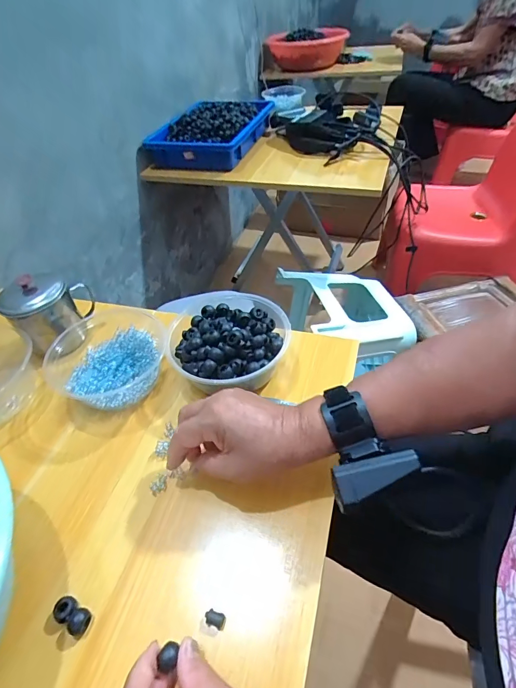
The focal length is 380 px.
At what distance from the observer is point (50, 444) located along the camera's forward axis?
416mm

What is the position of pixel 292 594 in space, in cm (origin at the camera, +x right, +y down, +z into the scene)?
(2.8, 20.5, 30.7)

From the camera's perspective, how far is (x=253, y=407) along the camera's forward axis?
323 millimetres

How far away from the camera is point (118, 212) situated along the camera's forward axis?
3.169 ft

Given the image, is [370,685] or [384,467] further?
[370,685]

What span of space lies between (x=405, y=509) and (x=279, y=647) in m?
0.156

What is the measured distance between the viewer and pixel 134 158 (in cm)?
93.8

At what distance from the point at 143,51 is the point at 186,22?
0.277 metres

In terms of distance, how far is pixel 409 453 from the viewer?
300mm

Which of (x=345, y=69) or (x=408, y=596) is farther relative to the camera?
(x=345, y=69)

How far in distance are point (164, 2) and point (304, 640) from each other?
140.1 centimetres

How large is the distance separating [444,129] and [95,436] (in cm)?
196.1

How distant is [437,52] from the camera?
4.583ft

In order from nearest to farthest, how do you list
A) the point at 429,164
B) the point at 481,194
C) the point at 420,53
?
the point at 481,194 → the point at 420,53 → the point at 429,164

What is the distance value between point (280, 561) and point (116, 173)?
92.5cm

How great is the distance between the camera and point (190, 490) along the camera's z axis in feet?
1.211

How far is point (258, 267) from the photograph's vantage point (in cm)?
136.5

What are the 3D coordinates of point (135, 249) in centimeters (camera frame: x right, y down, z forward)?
(-33.5, -26.0, 103.0)

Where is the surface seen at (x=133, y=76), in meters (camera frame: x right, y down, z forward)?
(-0.299, -0.640, 0.898)

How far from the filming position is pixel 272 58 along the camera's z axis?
1.534 metres

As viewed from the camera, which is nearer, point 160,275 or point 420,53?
point 160,275

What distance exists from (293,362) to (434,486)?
0.200m

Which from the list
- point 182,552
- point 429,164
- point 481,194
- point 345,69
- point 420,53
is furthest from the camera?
point 429,164
